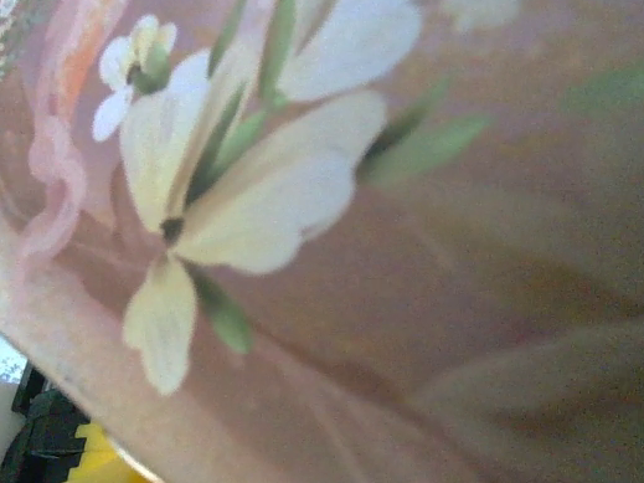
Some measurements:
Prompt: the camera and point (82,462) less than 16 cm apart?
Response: yes

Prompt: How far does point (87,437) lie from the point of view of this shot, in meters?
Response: 0.125 m

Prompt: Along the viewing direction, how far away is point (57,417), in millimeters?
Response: 131 mm

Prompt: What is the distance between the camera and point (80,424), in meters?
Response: 0.128 m

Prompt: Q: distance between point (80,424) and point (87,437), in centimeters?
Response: 0.5 cm

